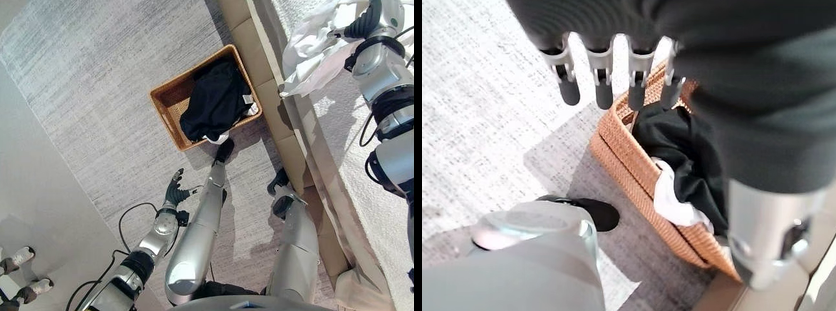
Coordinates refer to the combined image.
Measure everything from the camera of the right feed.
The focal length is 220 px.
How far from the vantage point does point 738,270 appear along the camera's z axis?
89mm

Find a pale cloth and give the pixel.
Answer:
(672,200)

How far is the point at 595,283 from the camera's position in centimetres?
15.1

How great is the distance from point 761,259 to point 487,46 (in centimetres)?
66.2

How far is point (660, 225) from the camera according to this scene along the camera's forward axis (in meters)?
0.472

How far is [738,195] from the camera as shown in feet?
0.227

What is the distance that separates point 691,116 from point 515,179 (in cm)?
38.0

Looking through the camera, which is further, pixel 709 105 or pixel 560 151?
pixel 560 151

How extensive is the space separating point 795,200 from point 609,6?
0.075 meters

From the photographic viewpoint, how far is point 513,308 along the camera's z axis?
96 mm

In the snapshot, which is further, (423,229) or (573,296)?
(423,229)

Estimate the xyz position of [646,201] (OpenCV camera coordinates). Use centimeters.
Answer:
(3.5, 9.7, 45.1)

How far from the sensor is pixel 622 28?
0.076 meters

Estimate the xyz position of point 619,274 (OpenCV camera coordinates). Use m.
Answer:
(-0.021, 0.269, 0.484)

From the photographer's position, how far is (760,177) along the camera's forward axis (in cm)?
6.1

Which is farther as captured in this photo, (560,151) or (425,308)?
(560,151)

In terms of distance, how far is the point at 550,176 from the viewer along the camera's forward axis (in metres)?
0.492

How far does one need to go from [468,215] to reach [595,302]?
43.6 centimetres
